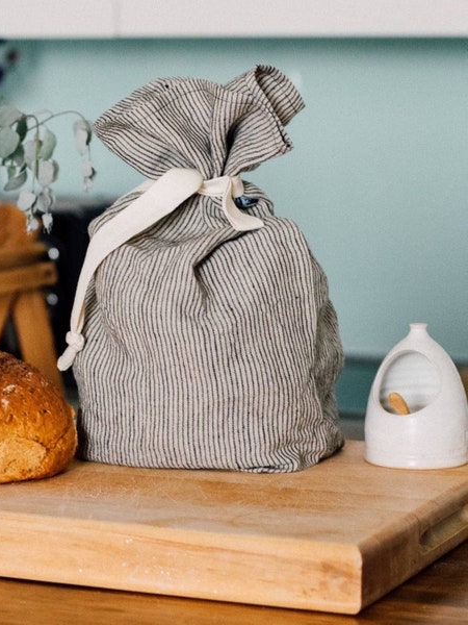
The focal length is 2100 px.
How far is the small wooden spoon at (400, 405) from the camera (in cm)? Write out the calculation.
Edges: (391, 392), (404, 415)
Physical size across the line of sight ≈ 2.4 cm
Apparent size = √((404 - 391)² + (415 - 392)²) = 26 px
Depth = focal length · physical size / apparent size = 2100 · 2.4 / 26 = 193.8 cm
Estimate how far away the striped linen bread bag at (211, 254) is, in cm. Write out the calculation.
Edges: (193, 77), (193, 469)
Physical size across the line of sight ≈ 36.2 cm
Apparent size = 469 - 77 = 392 px
Depth = focal length · physical size / apparent size = 2100 · 36.2 / 392 = 193.9 cm
